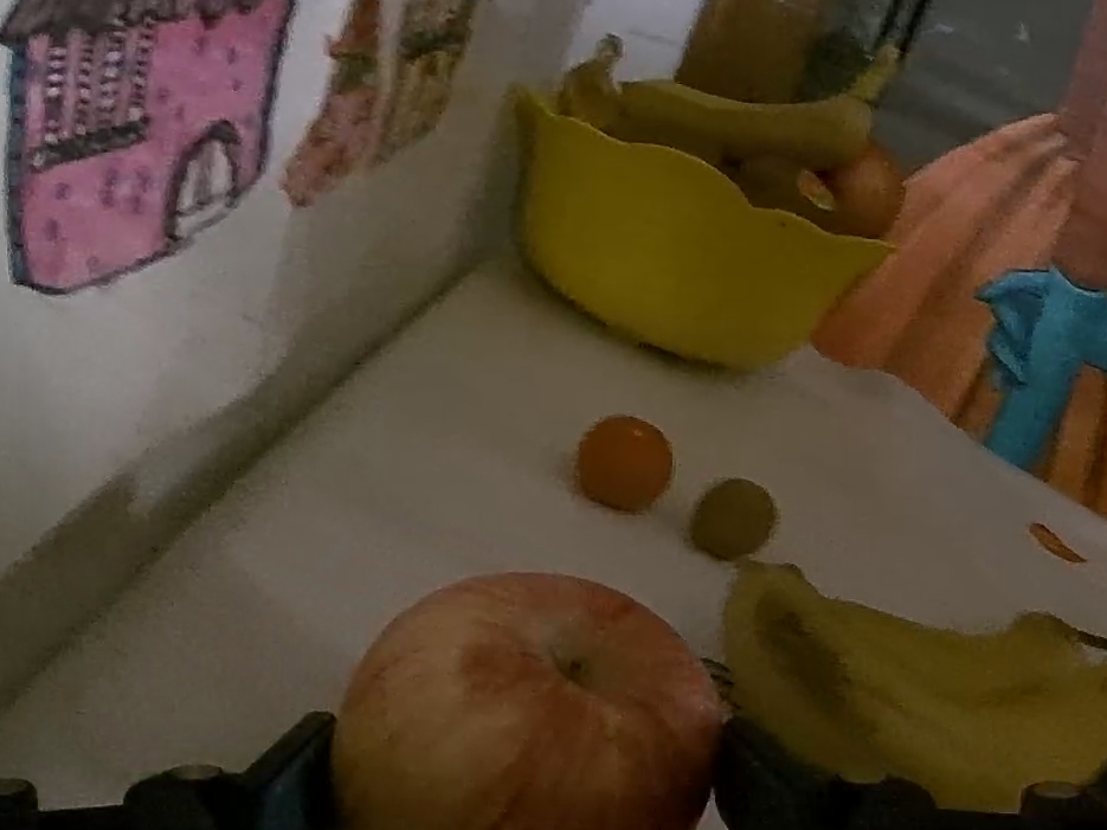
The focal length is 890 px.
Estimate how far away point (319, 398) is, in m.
0.290
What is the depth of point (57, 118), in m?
0.106
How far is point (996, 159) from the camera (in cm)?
67.0
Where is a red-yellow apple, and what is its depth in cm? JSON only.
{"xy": [528, 751], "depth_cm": 11.7}
